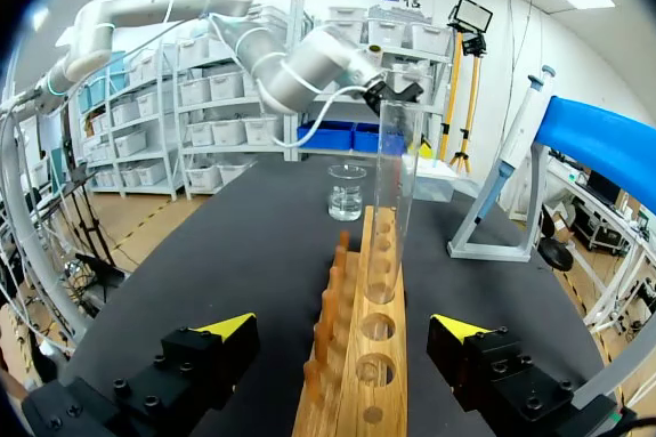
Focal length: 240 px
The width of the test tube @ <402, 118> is 2 centimetres.
